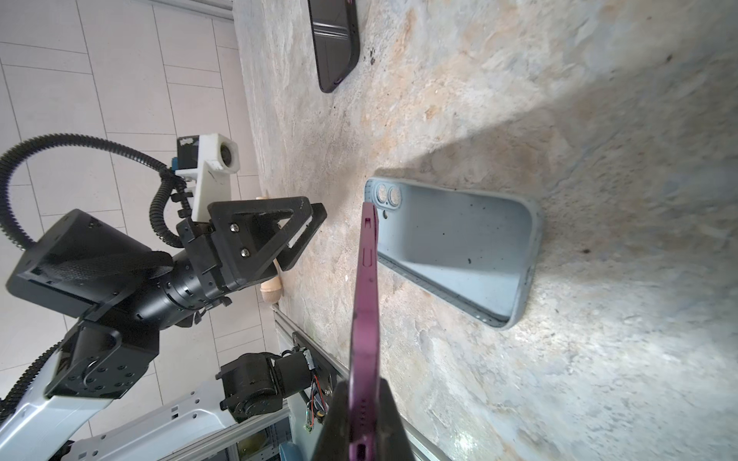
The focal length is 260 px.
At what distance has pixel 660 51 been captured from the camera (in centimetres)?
9.2

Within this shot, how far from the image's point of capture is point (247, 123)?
0.709 metres

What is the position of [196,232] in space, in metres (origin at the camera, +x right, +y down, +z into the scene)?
(-0.129, -0.012, 0.210)

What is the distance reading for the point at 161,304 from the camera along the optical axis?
0.244 meters

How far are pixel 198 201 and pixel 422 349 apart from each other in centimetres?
23.6

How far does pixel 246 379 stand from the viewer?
40.5 cm

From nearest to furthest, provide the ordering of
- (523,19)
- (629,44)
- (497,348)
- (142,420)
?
(629,44), (523,19), (497,348), (142,420)

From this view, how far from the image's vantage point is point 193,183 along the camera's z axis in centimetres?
27.1

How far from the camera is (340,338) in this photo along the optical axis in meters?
0.373

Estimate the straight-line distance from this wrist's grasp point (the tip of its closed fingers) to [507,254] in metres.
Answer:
0.114

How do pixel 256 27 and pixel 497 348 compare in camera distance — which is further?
pixel 256 27

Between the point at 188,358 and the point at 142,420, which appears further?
the point at 188,358

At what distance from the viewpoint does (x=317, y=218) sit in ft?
0.859

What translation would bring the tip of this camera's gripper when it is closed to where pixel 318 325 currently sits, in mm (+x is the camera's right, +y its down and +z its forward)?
(-64, 74, 356)

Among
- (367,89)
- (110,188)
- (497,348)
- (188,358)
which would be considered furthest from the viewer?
(188,358)

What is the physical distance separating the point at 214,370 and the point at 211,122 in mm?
609

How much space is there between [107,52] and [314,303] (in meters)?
0.686

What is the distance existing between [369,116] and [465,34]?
0.102m

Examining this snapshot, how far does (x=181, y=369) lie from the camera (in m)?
0.653

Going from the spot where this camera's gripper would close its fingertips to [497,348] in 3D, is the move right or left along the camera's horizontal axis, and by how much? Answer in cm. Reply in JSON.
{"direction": "right", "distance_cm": 9.1}

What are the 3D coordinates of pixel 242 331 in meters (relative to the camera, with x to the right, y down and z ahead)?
(-0.316, 0.217, 0.724)

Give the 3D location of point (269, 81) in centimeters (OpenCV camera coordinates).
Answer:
(-15.9, -28.6, 47.3)

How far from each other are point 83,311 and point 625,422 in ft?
1.237

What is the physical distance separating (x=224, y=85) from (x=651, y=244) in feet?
2.746

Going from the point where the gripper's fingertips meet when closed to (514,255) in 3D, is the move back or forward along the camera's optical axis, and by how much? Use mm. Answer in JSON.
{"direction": "forward", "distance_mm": 51}

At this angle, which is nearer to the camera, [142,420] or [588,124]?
[588,124]

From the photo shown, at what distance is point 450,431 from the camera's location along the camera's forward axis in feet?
0.693
